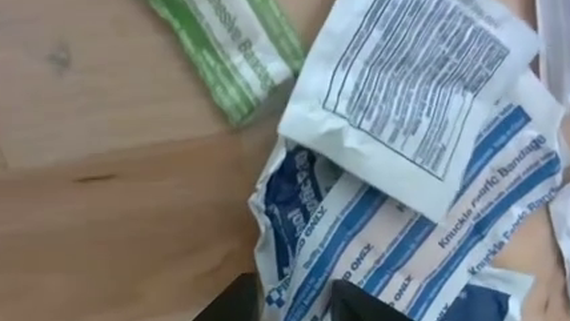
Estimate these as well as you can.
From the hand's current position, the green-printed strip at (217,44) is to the left.
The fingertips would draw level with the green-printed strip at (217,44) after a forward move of 0.5 cm.
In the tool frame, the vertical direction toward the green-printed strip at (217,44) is up.
